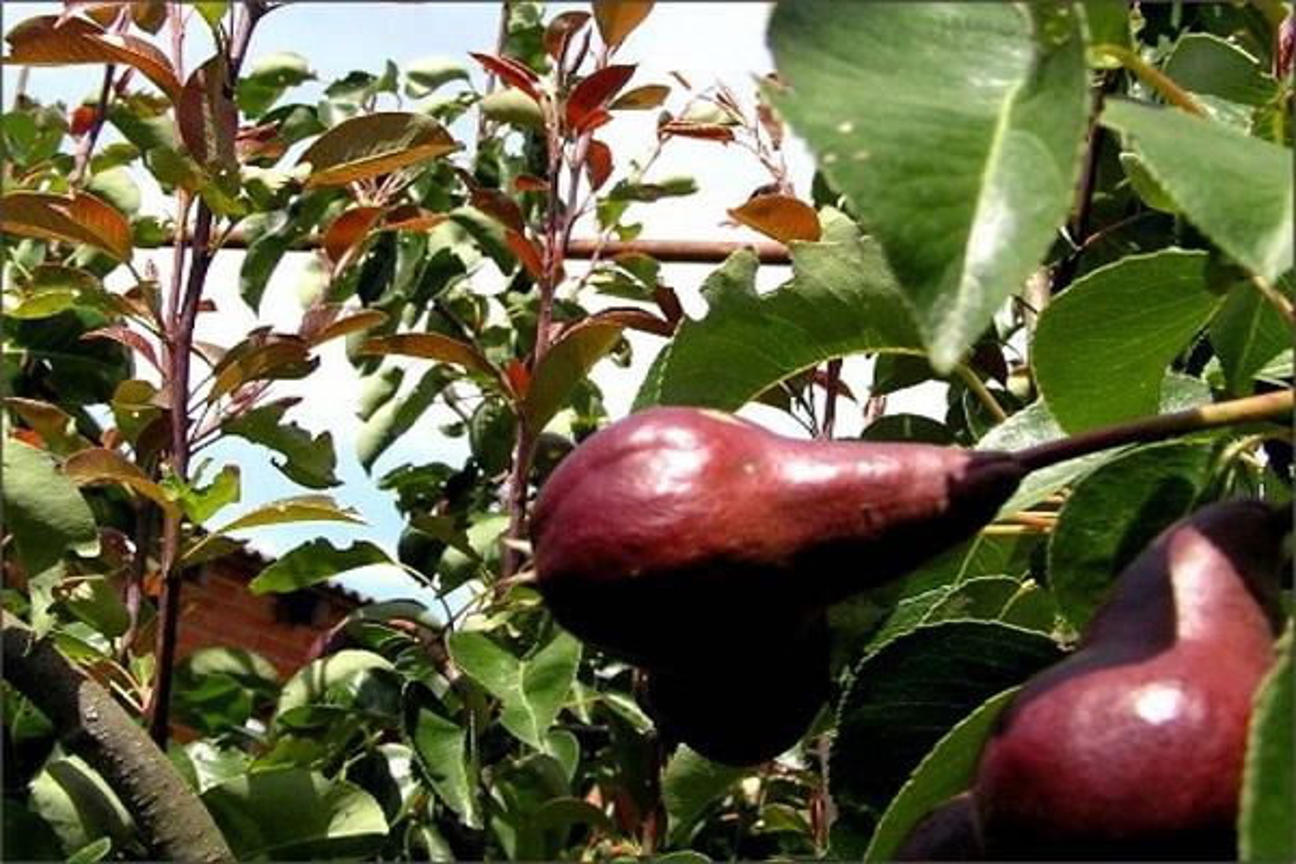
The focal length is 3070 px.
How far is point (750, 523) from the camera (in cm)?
46.3
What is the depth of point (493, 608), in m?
0.85
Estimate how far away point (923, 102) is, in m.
0.46
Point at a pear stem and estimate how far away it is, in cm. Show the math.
Pixel: (1158, 428)
Edge pixels: (1018, 459), (1294, 400)
Size in the image = sqrt((1294 - 1018)^2 + (459 - 400)^2) = 282 px
Physical size: about 4.5 cm
Distance from the camera = focal length * physical size / size in the image = 3070 * 4.5 / 282 = 49.0 cm
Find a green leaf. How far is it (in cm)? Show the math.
Pixel: (780, 325)
Edge pixels: (636, 400), (893, 279)
Size in the image = sqrt((893 - 636)^2 + (400 - 279)^2) = 284 px
Physical size: about 5.5 cm
Distance from the camera = focal length * physical size / size in the image = 3070 * 5.5 / 284 = 59.5 cm
